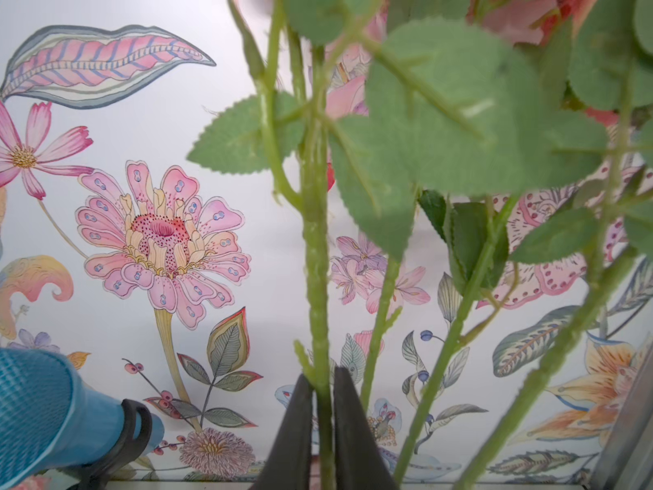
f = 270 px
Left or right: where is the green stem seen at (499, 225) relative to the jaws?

For the green stem seen at (499, 225), it's right.

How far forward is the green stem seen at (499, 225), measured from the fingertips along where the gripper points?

I'd say 54 millimetres.

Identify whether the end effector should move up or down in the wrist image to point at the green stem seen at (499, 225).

Nudge it up.

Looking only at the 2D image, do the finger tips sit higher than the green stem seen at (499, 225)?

No.

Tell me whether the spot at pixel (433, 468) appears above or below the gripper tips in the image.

In the image, the spot at pixel (433, 468) is below the gripper tips.

